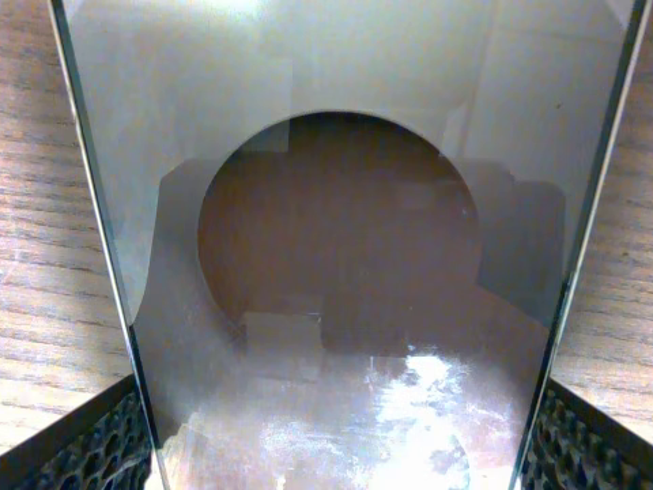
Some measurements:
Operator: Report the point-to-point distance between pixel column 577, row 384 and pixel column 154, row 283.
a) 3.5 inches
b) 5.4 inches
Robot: a
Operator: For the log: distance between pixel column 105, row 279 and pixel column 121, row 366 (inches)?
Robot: 0.8 inches
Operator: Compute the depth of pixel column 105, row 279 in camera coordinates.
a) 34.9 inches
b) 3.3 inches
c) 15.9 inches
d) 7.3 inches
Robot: b
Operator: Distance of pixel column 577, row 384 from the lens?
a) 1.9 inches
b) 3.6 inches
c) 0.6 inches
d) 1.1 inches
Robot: b
